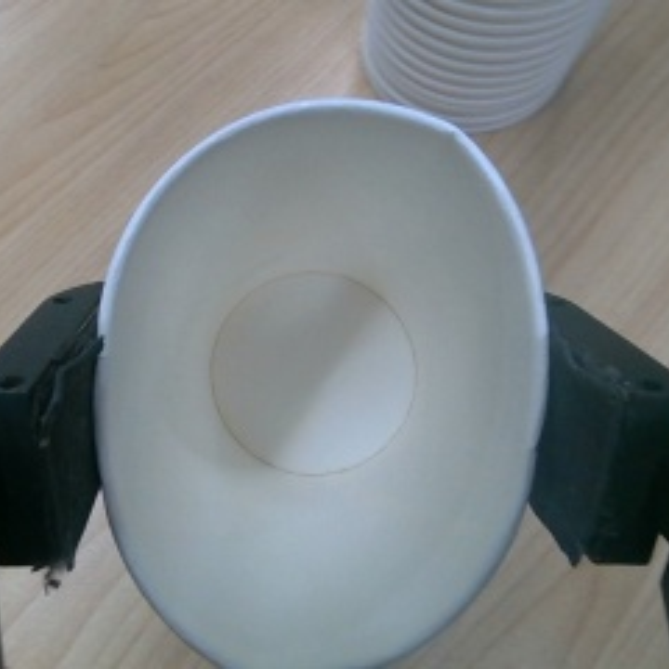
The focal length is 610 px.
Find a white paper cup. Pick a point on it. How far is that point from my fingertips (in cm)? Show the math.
Where the fingertips would meet: at (319, 369), depth: about 11.2 cm
White paper cup: at (466, 59), depth: about 17.3 cm
Forward = object depth - fingertip depth = 17.3 - 11.2 = 6.1 cm
Right of the fingertips: about 4.9 cm
Down from the fingertips: about -8.6 cm
Total distance = sqrt(forward^2 + right^2 + down^2) = sqrt(6.1^2 + 4.9^2 + (-8.6)^2) = 11.6 cm
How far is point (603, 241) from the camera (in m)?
0.19
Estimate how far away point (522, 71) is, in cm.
17.6
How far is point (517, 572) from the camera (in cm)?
16.9
